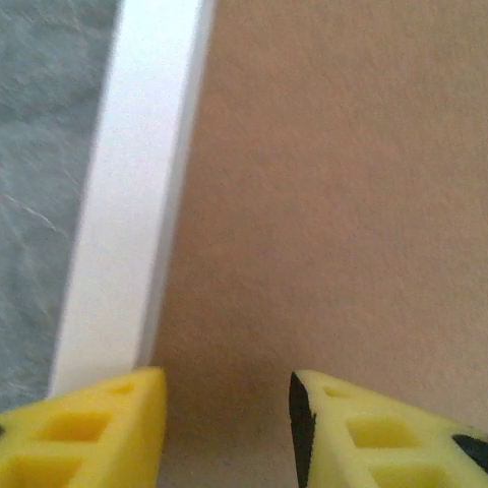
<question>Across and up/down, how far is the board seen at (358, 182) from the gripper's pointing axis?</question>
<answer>Right 4.2 cm; up 3.4 cm</answer>
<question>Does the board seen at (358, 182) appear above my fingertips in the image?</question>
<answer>Yes</answer>
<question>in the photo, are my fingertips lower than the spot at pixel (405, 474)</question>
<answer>No</answer>
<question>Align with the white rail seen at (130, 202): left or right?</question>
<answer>Left</answer>
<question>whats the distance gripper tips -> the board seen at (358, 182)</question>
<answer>Approximately 7.8 cm</answer>
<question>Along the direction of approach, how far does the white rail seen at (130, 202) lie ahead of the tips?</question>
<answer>Approximately 2.2 cm</answer>
